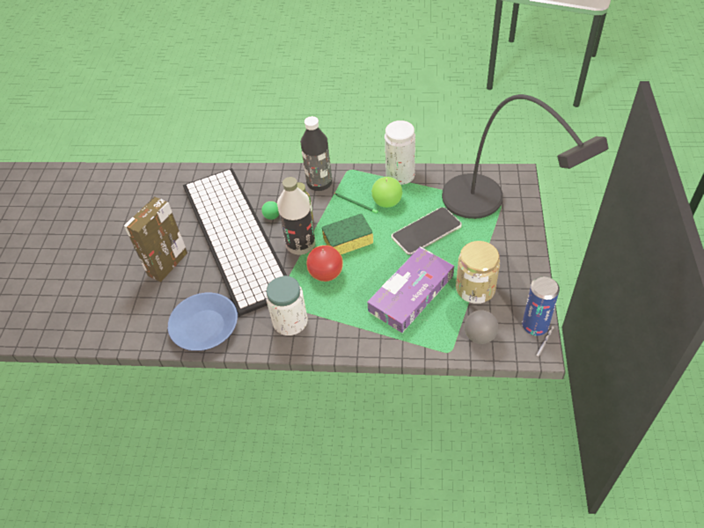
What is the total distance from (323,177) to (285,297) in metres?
0.42

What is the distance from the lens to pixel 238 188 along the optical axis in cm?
167.8

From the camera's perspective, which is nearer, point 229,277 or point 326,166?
point 229,277

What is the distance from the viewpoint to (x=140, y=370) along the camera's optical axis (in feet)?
7.38

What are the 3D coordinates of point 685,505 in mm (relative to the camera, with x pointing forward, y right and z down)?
(1875, 909, 657)

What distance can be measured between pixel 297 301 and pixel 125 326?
394 millimetres

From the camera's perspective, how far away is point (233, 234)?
158.4 cm

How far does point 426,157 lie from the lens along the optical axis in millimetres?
2804

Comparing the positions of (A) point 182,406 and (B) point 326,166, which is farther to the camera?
(A) point 182,406

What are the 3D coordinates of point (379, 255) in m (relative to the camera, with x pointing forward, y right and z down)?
(1.541, 0.062, -0.019)

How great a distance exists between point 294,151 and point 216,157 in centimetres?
32.9

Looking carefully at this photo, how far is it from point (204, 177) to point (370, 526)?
40.97 inches

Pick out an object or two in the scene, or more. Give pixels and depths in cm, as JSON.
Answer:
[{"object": "can", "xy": [540, 305], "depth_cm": 130.3}, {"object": "ball", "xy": [270, 210], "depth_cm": 159.9}, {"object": "box", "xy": [410, 289], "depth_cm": 143.1}, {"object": "phone", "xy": [426, 231], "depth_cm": 156.7}]

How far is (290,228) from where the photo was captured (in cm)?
148.9

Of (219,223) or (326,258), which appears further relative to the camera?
(219,223)

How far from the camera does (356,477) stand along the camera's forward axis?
6.495 feet

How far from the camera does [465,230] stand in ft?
5.16

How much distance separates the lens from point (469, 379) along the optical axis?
2.15 metres
